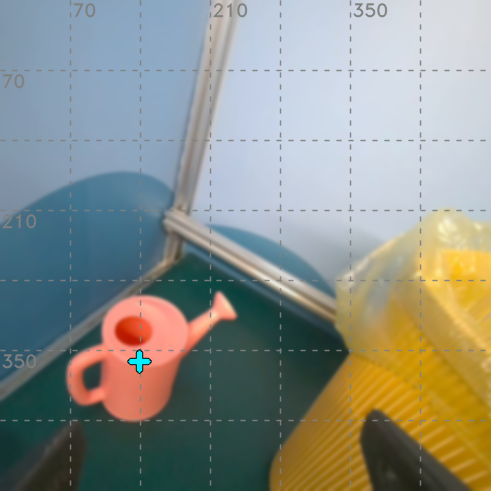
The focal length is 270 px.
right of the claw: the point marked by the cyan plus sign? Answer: No.
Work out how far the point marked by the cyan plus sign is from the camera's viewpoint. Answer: Approximately 279 millimetres.
